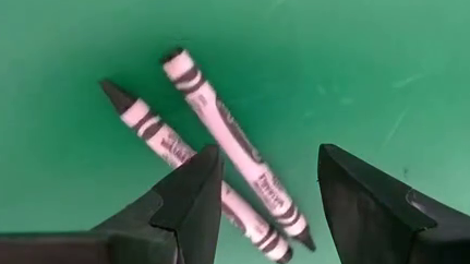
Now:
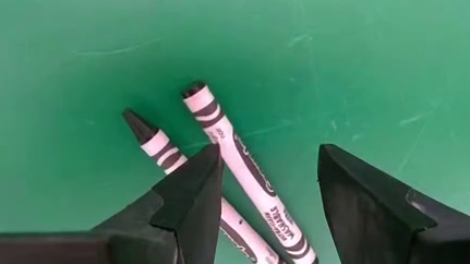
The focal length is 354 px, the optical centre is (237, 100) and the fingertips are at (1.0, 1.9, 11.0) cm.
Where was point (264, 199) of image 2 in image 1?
[251, 167]
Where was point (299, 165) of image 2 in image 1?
[286, 131]
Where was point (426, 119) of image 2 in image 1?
[416, 83]
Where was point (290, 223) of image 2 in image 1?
[279, 190]
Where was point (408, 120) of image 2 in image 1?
[399, 84]
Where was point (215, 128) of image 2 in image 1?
[197, 95]
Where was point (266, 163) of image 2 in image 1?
[252, 130]
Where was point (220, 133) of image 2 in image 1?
[203, 100]
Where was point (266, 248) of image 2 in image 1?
[256, 217]
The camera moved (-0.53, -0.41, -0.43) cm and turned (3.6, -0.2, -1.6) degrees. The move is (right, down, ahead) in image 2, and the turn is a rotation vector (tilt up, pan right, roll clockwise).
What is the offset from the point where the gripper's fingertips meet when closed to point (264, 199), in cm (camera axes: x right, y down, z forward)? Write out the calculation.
Match in image 1: (251, 167)
Lens distortion: small
With the camera's turn undone = (251, 167) rotated by (-3.6, 0.2, 1.6) degrees = (250, 191)
Shift in x = 250 - 264 = -14 px
Pixels from centre = 250 - 237 = 13 px
Depth = (focal length * move right - pixels from centre * move ahead) / shift = (354 * (-0.53) - 13 * (-0.43)) / (-14) = (-187.62 - (-5.59)) / (-14) = -182.03 / (-14) = 13.0 cm
Right of the camera = (x - centre x) * depth / focal length = (264 - 237) * 13.0 / 354 = 1.0 cm
Down from the camera = (y - centre y) * depth / focal length = (199 - 100) * 13.0 / 354 = 3.6 cm
Offset = (right, down, depth) - fingertips = (1.0, 3.6, 13.0) - (1.0, 1.9, 11.0) = (0.0, 1.7, 2.0) cm
Is that point where the fingertips would close? no
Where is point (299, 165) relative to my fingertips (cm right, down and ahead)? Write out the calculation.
Match in image 1: (286, 131)
Lens distortion: small
With the camera's turn undone = (286, 131) rotated by (-3.6, 0.2, 1.6) degrees = (286, 155)
Shift in x = 286 - 299 = -13 px
Pixels from centre = 286 - 237 = 49 px
Depth = (focal length * move right - pixels from centre * move ahead) / shift = (354 * (-0.53) - 49 * (-0.43)) / (-13) = (-187.62 - (-21.07)) / (-13) = -166.55 / (-13) = 12.8 cm
Right of the camera = (x - centre x) * depth / focal length = (299 - 237) * 12.8 / 354 = 2.2 cm
Down from the camera = (y - centre y) * depth / focal length = (165 - 100) * 12.8 / 354 = 2.4 cm
Offset = (right, down, depth) - fingertips = (2.2, 2.4, 12.8) - (1.0, 1.9, 11.0) = (1.2, 0.5, 1.8) cm
Is that point where the fingertips would close? no
